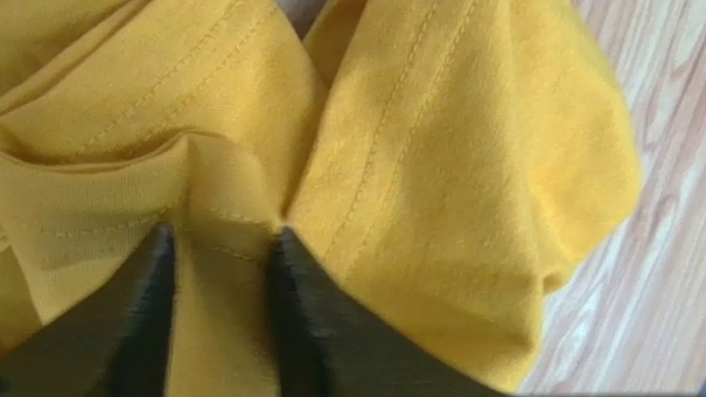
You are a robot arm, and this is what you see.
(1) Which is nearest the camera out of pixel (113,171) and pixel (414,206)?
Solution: Pretty sure it's pixel (113,171).
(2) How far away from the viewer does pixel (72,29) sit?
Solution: The camera is 15.3 cm from pixel (72,29).
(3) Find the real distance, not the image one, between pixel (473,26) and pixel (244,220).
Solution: I'd say 6.5 cm.
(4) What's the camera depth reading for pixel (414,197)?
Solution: Its depth is about 17.5 cm.
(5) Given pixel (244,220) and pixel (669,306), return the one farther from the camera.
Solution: pixel (669,306)
